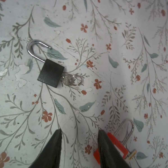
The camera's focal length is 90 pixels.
how do i move the hand so it points straight at the black padlock at x=51, y=73, left/right and up/down
Give it in metres.

Shift 0.039 m to the left and 0.038 m up.

How far ahead along the tool axis is the black padlock at x=51, y=73 from the TCP, in metres?

Looks like 0.062 m.

